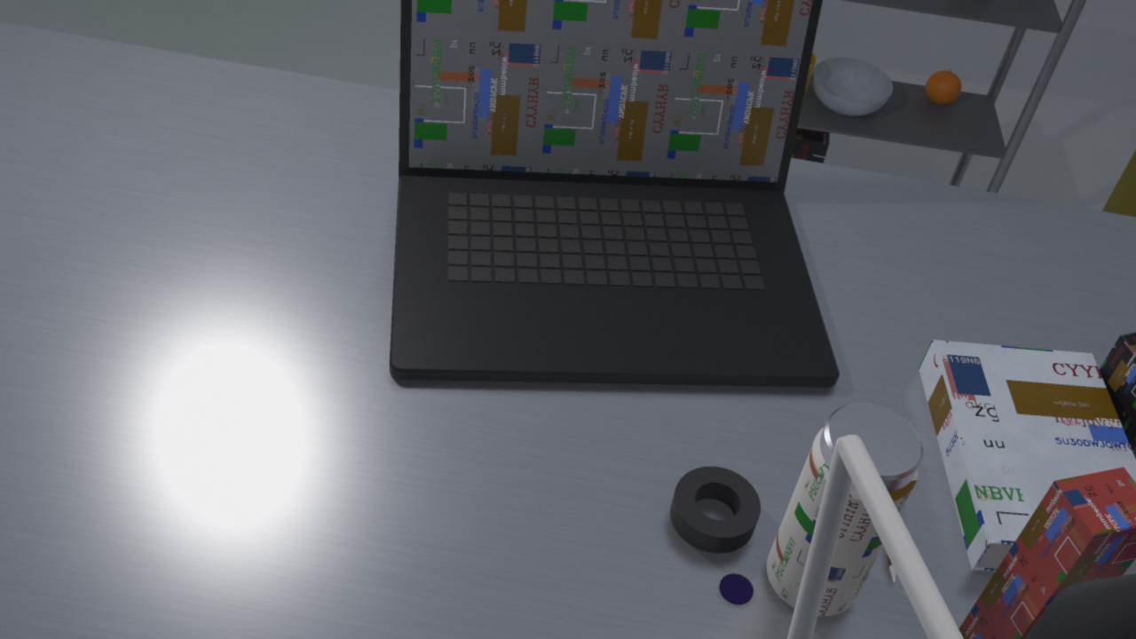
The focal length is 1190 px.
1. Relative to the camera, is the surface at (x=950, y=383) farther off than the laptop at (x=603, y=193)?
No.
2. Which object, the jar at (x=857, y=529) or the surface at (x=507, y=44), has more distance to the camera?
The surface at (x=507, y=44).
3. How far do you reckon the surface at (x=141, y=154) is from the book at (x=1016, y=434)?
30.0 inches.
